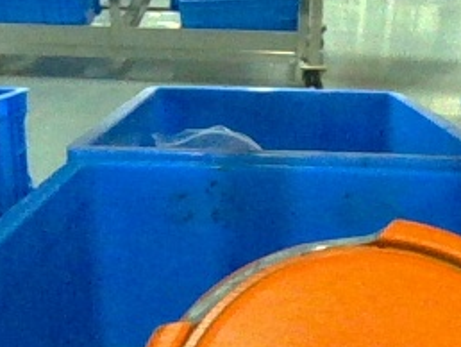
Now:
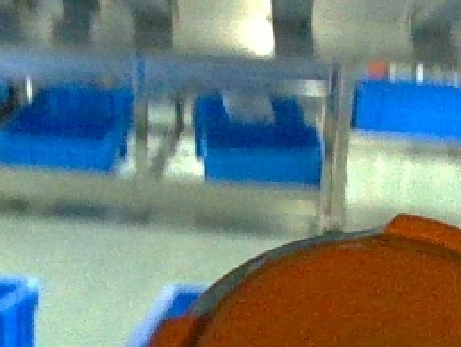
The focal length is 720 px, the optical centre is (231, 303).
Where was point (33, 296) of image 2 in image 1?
[21, 95]
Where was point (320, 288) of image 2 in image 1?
moved
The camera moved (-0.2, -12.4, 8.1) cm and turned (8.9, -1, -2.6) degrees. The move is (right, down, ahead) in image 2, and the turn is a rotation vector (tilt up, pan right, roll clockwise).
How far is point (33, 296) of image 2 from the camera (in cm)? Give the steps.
Match in image 1: (21, 95)
Lens distortion: small
With the camera's turn undone = (21, 95) rotated by (-8.9, 1, 2.6) degrees = (48, 204)
Disparity in y = 204 - 296 = -92 px
Pixels from centre = 204 - 303 = -99 px
Depth = (focal length · move down - pixels from centre · move ahead) / disparity = (720 · (-12.4) - (-99) · 8.1) / (-92) = (-8928 - (-801.9)) / (-92) = -8126.1 / (-92) = 88.3 cm
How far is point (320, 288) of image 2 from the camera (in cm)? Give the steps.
Match in image 1: it moved, so can't triangulate
Estimated depth ≈ 6.7 cm
